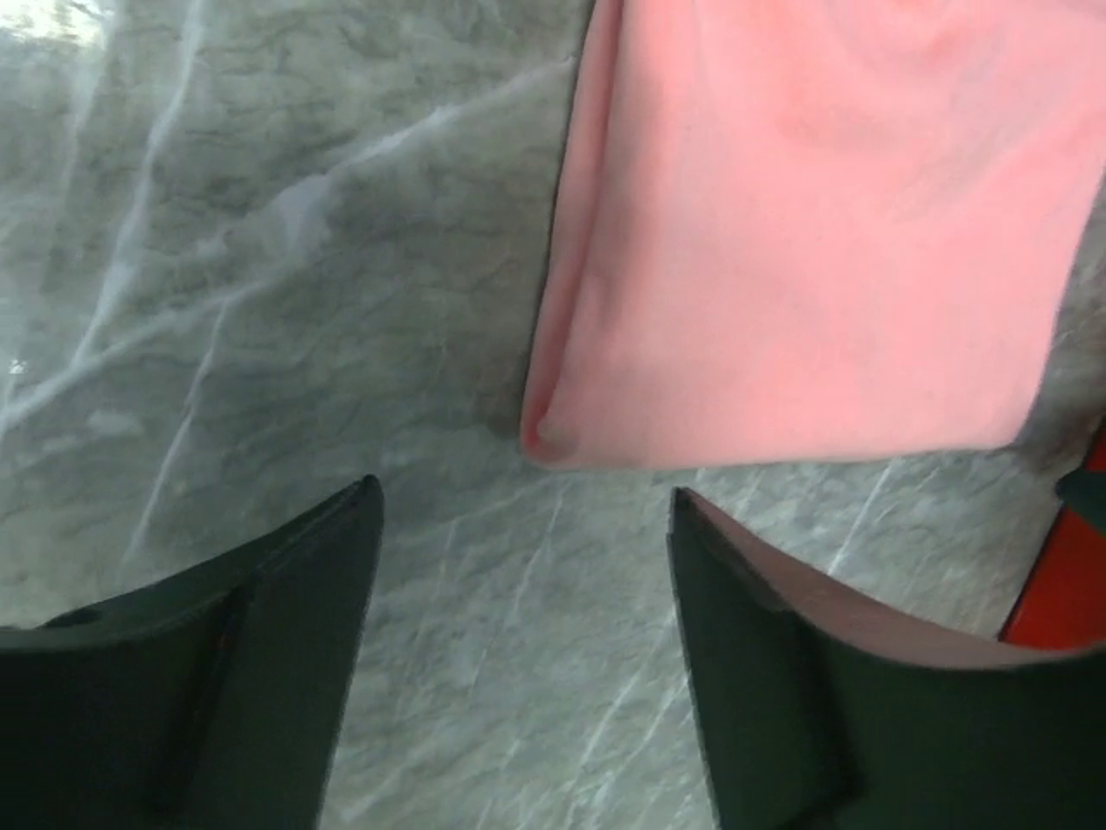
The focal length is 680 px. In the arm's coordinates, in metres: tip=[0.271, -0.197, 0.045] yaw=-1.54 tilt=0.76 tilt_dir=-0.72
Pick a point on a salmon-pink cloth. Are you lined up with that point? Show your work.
Salmon-pink cloth: at (823, 199)
Spot straight below the gripper: (457, 448)
Error right in the image ~ 0.096 m
Error up in the image ~ 0.061 m
Image right, in the arm's axes = (cos(yaw), sin(yaw)) = (cos(-1.54), sin(-1.54)) = (0.031, -1.000)
Image up, in the arm's axes = (-sin(yaw), cos(yaw)) = (1.000, 0.031)
Move = error right * image right + error up * image up = 0.096 * (0.031, -1.000) + 0.061 * (1.000, 0.031) = (0.064, -0.094) m
New position = tip + move = (0.271, -0.197) + (0.064, -0.094) = (0.335, -0.291) m
Distance to move = sqrt(0.064**2 + (-0.094)**2) = 0.114 m
Lined up (within 0.02 m)? 0.114 >= 0.02, so no
